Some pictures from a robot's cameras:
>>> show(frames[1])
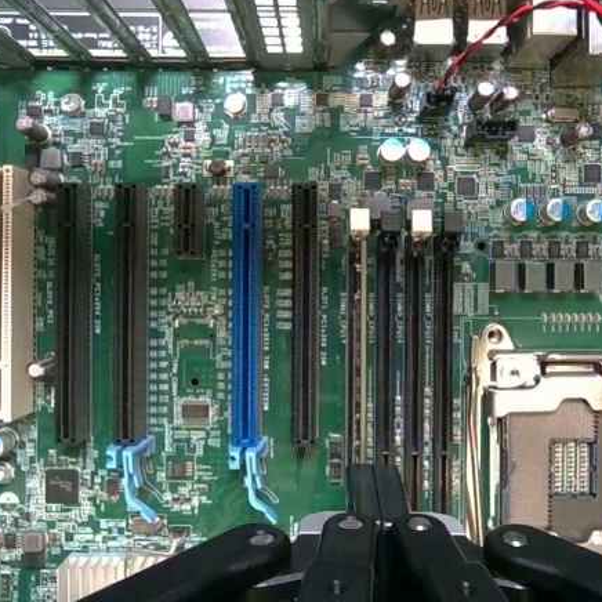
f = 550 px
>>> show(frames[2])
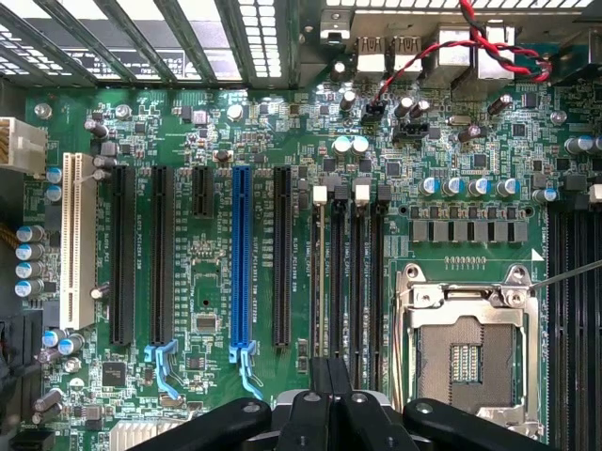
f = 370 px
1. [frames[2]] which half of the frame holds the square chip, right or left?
Left.
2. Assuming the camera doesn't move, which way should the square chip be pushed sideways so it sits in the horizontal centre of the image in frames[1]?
Right.
